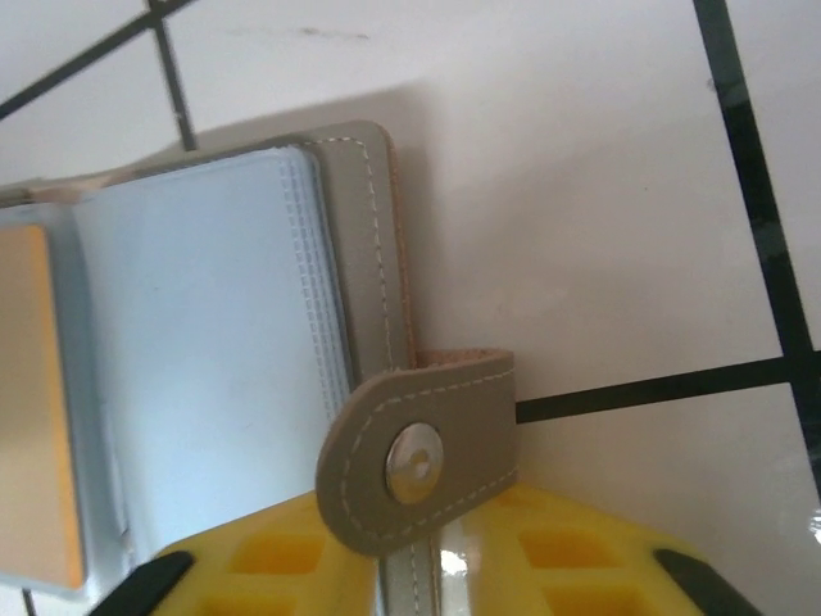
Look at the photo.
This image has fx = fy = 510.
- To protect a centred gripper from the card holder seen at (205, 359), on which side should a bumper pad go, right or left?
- Left.
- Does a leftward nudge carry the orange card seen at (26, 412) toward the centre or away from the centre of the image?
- Away from the centre.
